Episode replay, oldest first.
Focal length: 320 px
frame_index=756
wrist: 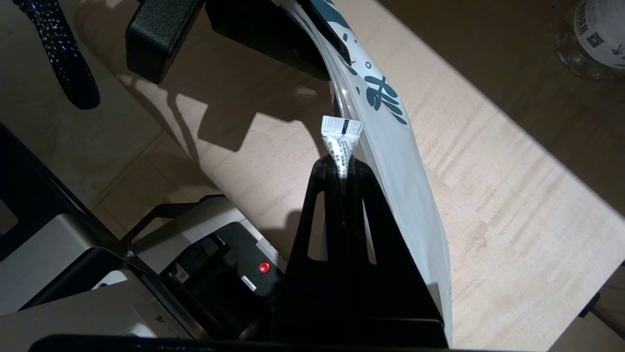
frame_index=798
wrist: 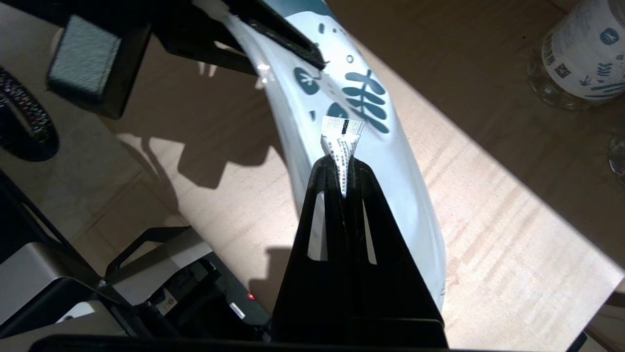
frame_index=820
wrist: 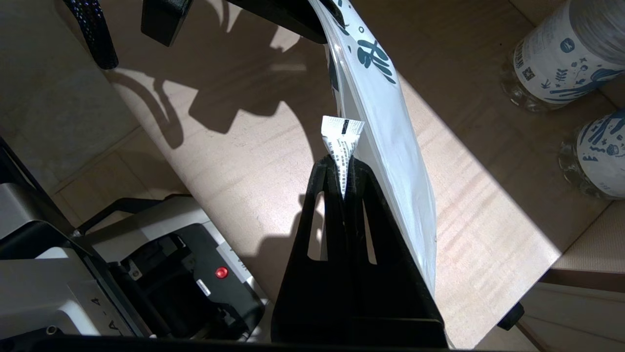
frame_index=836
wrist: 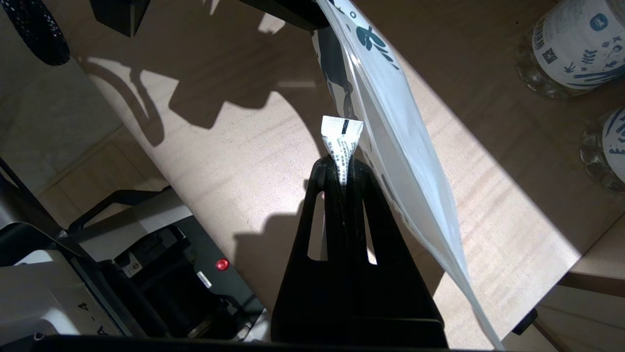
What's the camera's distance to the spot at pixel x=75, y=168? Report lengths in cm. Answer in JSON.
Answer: {"estimate_cm": 99.6}
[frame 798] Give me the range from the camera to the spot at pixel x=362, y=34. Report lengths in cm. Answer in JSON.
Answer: {"estimate_cm": 27.7}
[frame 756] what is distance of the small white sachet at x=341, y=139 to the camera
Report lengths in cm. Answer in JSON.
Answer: {"estimate_cm": 11.3}
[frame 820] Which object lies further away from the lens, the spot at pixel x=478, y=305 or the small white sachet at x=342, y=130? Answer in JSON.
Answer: {"estimate": "spot at pixel x=478, y=305"}
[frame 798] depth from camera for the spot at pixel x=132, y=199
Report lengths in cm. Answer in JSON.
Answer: {"estimate_cm": 105.0}
